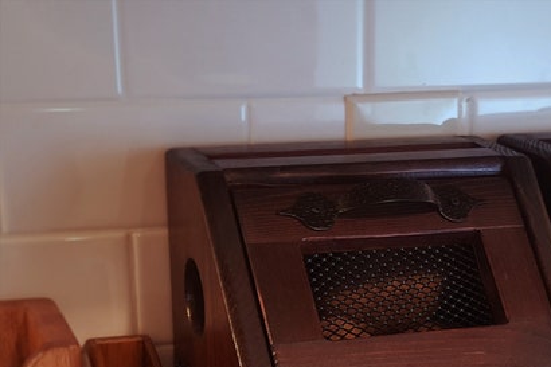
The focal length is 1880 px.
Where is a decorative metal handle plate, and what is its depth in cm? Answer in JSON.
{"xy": [376, 196], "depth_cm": 129.4}
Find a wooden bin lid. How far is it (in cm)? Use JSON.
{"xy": [398, 288], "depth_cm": 131.4}
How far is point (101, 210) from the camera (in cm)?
137.8
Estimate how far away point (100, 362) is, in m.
1.383
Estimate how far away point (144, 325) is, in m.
1.419
